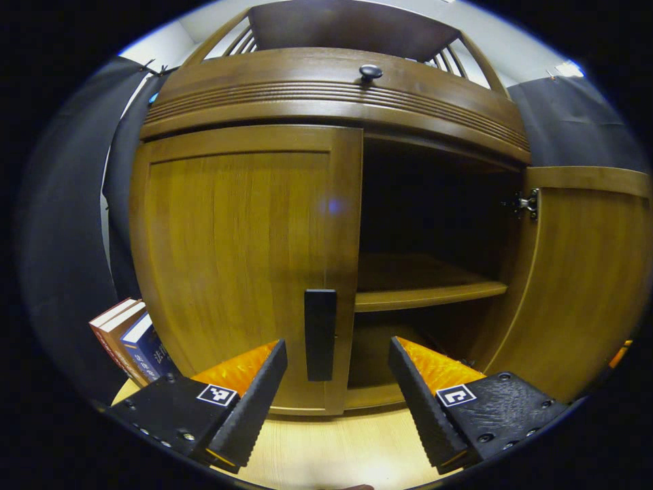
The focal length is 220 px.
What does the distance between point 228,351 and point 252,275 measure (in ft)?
0.468

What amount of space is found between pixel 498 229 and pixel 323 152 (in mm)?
304

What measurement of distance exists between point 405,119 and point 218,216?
22.3 cm

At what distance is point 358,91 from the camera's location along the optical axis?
17.4 cm

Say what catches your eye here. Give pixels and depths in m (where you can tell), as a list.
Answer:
- small round black knob (371, 70)
- brown wooden double-door shoe cabinet (333, 89): 0.172 m
- pale wooden tabletop (347, 449)

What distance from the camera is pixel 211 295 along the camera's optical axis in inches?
8.68

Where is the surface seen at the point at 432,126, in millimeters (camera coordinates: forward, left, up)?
(185, -112, 148)

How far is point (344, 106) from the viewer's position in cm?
17.5

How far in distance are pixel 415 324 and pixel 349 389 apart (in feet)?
1.087

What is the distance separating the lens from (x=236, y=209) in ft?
0.650

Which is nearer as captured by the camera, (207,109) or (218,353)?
(207,109)

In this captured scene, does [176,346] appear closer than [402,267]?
Yes

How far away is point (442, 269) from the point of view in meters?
0.351

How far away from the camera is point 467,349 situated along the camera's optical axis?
12.85 inches

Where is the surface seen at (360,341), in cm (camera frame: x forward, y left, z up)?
(52.3, -8.5, -29.4)

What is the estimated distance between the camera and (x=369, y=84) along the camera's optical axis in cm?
17.3

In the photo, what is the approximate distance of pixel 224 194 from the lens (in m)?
0.193

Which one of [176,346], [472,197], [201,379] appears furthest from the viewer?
[472,197]
